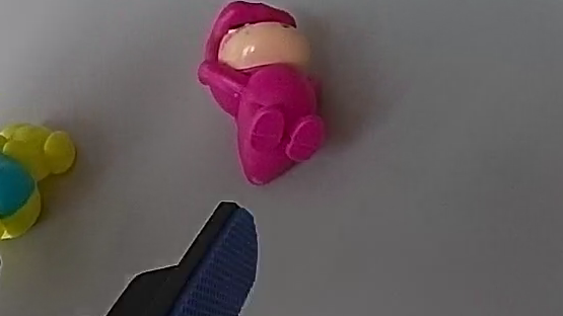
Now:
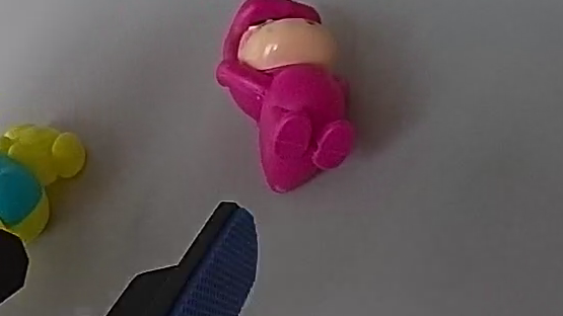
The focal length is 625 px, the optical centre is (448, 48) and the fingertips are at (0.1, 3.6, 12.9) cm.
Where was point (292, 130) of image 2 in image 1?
[266, 123]
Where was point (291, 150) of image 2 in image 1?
[265, 142]
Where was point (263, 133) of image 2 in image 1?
[240, 127]
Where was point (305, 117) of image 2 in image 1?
[279, 112]
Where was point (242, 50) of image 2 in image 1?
[222, 51]
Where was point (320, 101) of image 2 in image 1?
[293, 99]
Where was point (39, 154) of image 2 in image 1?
[32, 151]
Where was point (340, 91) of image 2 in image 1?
[313, 90]
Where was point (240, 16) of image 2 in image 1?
[221, 20]
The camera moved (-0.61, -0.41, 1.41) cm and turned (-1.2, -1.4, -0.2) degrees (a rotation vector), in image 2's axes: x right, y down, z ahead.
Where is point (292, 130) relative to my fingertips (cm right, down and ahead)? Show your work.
Same point in image 1: (266, 123)
Lens distortion: small
Without the rotation = (266, 123) rotated by (1.2, 1.4, 0.2) degrees = (283, 109)
Shift in y = 109 − 130 = -21 px
Pixels from centre = 109 − 48 = 61 px
Depth = (focal length × move down − pixels from centre × move ahead) ÷ shift = (625 × (-0.41) − 61 × 1.41) ÷ (-21) = (-256.25 − 86.01) ÷ (-21) = -342.26 ÷ (-21) = 16.3 cm
Right of the camera = (x − centre x) × depth ÷ focal length = (292 − 448) × 16.3 ÷ 625 = -4.1 cm
Down from the camera = (y − centre y) × depth ÷ focal length = (130 − 48) × 16.3 ÷ 625 = 2.1 cm
From the fingertips = (right, down, depth) − fingertips = (-4.1, 2.1, 16.3) − (0.1, 3.6, 12.9) = (-4.2, -1.5, 3.4) cm
If I closed now, would that point be between the fingertips? no
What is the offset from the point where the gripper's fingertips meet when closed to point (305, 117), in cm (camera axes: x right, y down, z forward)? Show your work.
Same point in image 1: (279, 112)
Lens distortion: small
Without the rotation = (279, 112) rotated by (1.2, 1.4, 0.2) degrees = (295, 98)
Shift in y = 98 − 117 = -19 px
Pixels from centre = 98 − 48 = 50 px
Depth = (focal length × move down − pixels from centre × move ahead) ÷ shift = (625 × (-0.41) − 50 × 1.41) ÷ (-19) = (-256.25 − 70.5) ÷ (-19) = -326.75 ÷ (-19) = 17.2 cm
Right of the camera = (x − centre x) × depth ÷ focal length = (305 − 448) × 17.2 ÷ 625 = -3.9 cm
Down from the camera = (y − centre y) × depth ÷ focal length = (117 − 48) × 17.2 ÷ 625 = 1.9 cm
From the fingertips = (right, down, depth) − fingertips = (-3.9, 1.9, 17.2) − (0.1, 3.6, 12.9) = (-4.0, -1.7, 4.3) cm
If I closed now, would that point be between the fingertips? no
